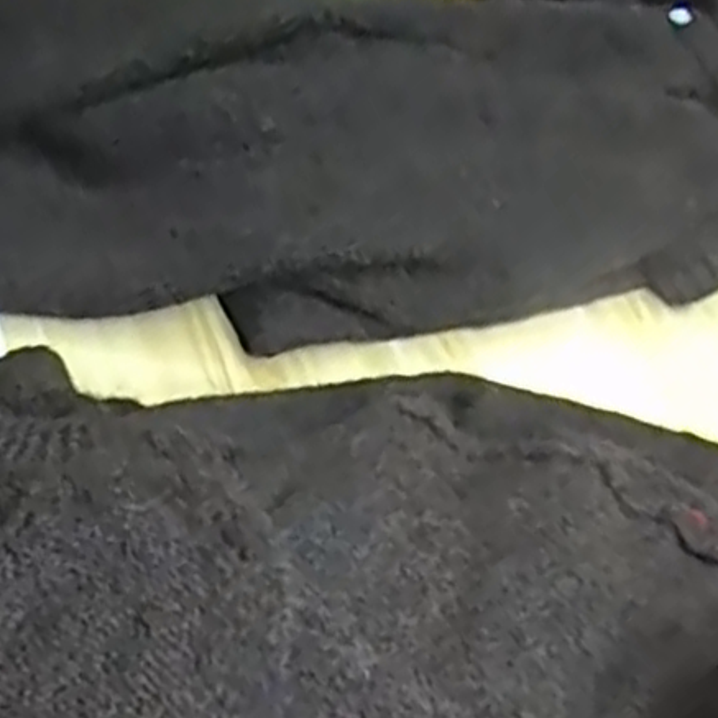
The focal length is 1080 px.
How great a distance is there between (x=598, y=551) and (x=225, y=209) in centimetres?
31.7

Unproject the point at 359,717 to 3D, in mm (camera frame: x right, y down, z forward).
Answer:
(0, 142, 418)

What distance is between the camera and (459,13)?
773 mm

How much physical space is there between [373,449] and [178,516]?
13.1cm

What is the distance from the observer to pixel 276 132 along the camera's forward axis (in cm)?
69.5

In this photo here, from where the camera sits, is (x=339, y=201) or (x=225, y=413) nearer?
(x=225, y=413)

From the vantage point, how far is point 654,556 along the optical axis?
21.86 inches

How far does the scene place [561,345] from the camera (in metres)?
0.739

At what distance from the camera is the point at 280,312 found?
2.220 ft

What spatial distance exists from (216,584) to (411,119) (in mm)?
381

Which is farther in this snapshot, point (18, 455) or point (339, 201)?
point (339, 201)

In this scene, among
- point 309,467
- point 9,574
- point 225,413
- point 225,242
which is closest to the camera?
point 9,574

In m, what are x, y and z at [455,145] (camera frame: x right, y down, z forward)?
(0.062, -0.137, 0.714)

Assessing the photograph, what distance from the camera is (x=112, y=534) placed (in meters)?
0.443

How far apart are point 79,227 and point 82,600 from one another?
12.72 inches

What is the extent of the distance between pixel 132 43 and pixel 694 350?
43.0cm

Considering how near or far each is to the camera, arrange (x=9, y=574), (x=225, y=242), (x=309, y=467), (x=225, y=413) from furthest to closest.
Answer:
1. (x=225, y=242)
2. (x=225, y=413)
3. (x=309, y=467)
4. (x=9, y=574)

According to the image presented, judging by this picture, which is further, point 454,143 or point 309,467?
point 454,143

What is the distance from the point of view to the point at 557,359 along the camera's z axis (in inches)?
28.94

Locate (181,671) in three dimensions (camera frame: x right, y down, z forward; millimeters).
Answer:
(-71, 125, 420)

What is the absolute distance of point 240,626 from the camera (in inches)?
16.90

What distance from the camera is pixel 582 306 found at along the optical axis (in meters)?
0.748

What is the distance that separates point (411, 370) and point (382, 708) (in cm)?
31.1
